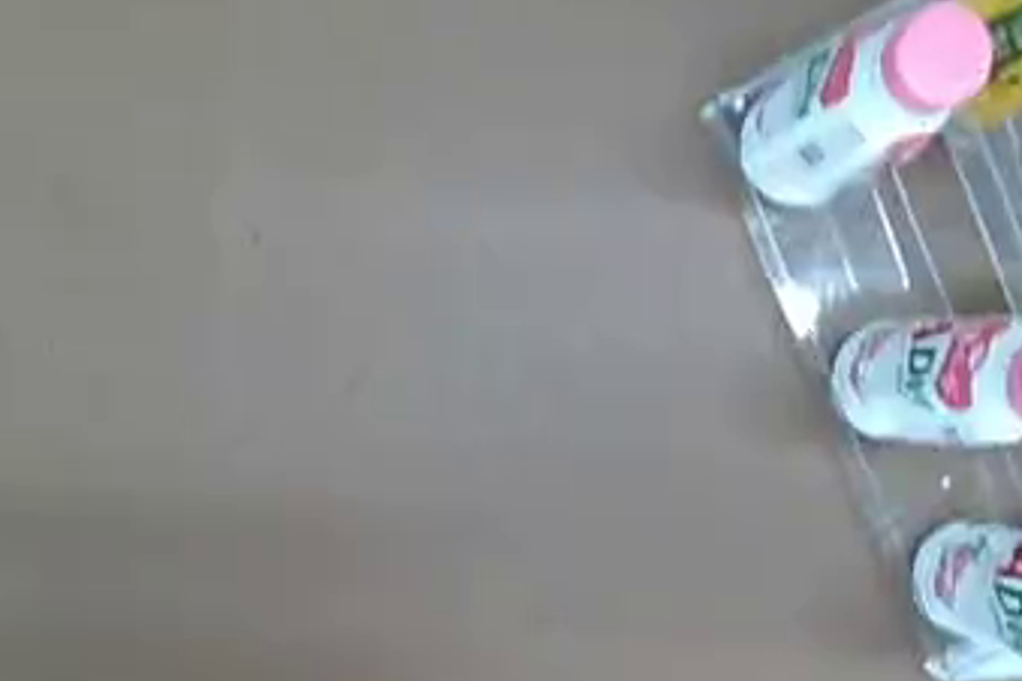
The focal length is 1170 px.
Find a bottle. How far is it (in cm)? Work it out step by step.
Pixel: (993, 378)
Edge pixels: (973, 317), (973, 444)
Apparent size = 444 - 317 = 127 px
Actual size ≈ 5.6 cm
Depth = focal length · actual size / apparent size = 1170 · 5.6 / 127 = 51.6 cm
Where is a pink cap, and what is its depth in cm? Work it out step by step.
Pixel: (939, 55)
Edge pixels: (886, 83), (986, 33)
Apparent size = √((986 - 886)² + (83 - 33)²) = 112 px
Actual size ≈ 4.1 cm
Depth = focal length · actual size / apparent size = 1170 · 4.1 / 112 = 42.8 cm
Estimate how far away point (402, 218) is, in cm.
64.0
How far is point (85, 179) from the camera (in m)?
0.631
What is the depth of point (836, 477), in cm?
66.2
